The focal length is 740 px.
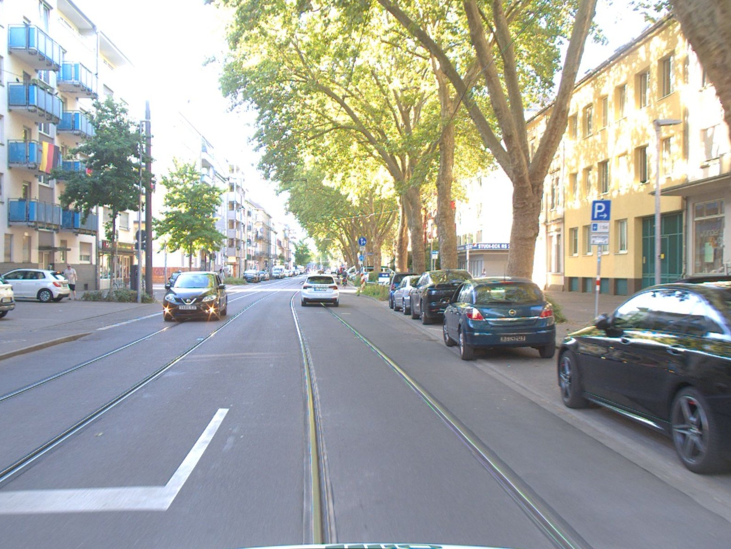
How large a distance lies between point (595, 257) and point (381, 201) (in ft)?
116

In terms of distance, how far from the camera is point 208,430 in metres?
7.09

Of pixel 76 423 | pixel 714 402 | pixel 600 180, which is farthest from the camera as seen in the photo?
pixel 600 180

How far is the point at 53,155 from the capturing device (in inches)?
1445

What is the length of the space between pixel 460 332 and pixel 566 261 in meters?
37.5

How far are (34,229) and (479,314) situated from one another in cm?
3031

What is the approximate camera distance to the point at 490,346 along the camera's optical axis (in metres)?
13.0

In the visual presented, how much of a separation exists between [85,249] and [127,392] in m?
41.6

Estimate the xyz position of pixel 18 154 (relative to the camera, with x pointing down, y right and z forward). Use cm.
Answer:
(-571, -1735, 3638)

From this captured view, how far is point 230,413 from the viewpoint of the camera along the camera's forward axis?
8.09 metres

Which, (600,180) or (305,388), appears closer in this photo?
(305,388)

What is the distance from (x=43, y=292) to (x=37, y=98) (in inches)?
390

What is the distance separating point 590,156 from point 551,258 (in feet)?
35.4

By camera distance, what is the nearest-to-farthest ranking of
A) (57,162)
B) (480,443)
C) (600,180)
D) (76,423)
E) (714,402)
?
1. (714,402)
2. (480,443)
3. (76,423)
4. (57,162)
5. (600,180)

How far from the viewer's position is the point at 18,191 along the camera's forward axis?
37.6 m

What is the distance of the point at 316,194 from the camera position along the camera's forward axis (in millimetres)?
77261

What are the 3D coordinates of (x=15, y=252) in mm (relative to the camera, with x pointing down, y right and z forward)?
(-1050, -17884, 37201)

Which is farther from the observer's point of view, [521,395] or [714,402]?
[521,395]

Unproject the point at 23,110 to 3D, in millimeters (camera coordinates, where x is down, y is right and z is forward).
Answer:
(-7832, -17093, 36416)

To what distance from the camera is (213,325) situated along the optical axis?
2177cm

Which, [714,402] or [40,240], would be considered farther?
[40,240]

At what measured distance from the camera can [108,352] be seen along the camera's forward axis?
570 inches

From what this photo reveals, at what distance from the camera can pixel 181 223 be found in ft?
191
